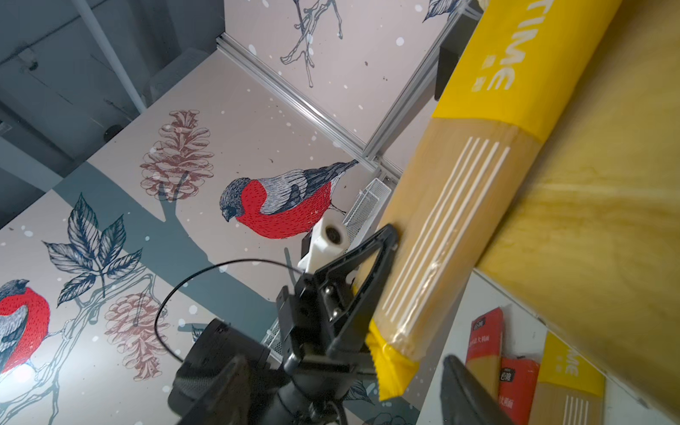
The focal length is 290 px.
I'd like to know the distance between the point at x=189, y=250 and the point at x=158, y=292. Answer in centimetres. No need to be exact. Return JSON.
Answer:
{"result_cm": 10}
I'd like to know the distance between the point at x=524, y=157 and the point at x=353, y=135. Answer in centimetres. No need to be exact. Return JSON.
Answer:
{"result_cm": 73}
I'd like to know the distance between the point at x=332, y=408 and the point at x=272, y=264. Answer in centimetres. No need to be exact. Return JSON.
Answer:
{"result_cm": 53}
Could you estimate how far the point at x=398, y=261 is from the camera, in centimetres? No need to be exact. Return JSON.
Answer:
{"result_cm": 19}
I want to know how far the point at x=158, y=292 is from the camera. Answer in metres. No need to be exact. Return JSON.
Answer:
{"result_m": 0.65}
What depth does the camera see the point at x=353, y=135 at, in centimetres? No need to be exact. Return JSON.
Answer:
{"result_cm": 85}
